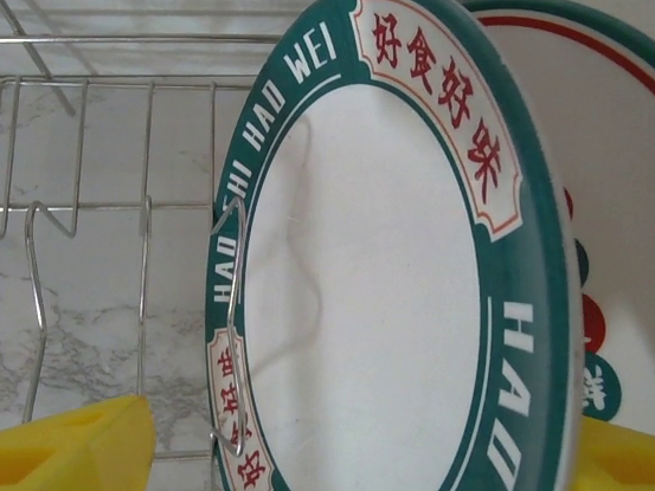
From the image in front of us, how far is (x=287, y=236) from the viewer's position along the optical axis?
0.173 meters

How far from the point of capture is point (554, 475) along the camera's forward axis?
0.065 meters

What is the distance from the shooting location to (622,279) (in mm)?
103

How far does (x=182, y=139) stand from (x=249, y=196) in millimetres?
77

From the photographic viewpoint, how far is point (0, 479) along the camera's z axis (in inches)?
2.73

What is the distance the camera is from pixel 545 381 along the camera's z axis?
0.065m

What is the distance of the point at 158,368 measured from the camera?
0.221m

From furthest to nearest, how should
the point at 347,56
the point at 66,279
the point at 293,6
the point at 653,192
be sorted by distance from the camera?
the point at 66,279 > the point at 293,6 > the point at 347,56 > the point at 653,192

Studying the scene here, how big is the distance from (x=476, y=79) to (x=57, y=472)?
0.279ft

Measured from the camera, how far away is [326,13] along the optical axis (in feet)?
0.397

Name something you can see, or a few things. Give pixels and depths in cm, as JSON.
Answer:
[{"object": "round green-rimmed plate", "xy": [389, 309], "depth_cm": 12.4}]

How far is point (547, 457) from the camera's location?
65mm

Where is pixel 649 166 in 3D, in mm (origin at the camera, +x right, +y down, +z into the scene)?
(66, -16, 95)

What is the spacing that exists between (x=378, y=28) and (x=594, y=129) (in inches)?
2.11

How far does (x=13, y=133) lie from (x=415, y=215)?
0.225 metres

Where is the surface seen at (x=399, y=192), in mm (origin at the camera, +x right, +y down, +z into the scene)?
(18, -13, 117)

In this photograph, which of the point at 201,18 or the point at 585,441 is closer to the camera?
the point at 585,441

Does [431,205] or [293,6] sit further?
[293,6]
